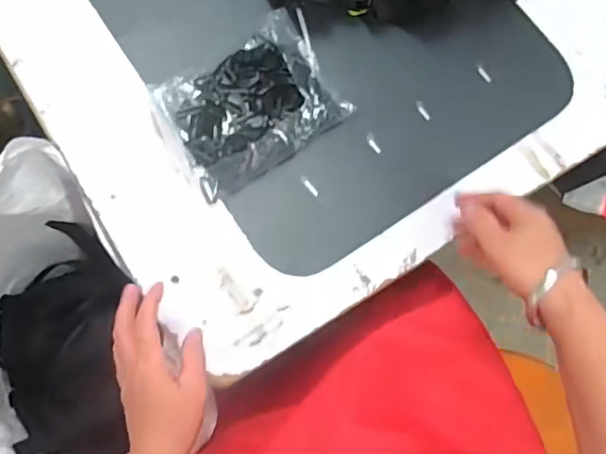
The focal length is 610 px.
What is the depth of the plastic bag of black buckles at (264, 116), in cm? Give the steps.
Edge pixels: (179, 140), (315, 54)
True size ≈ 16.4 cm
Apparent size = √((315 - 179)² + (140 - 54)²) = 161 px
Depth = focal length · true size / apparent size = 610 · 16.4 / 161 = 62.1 cm
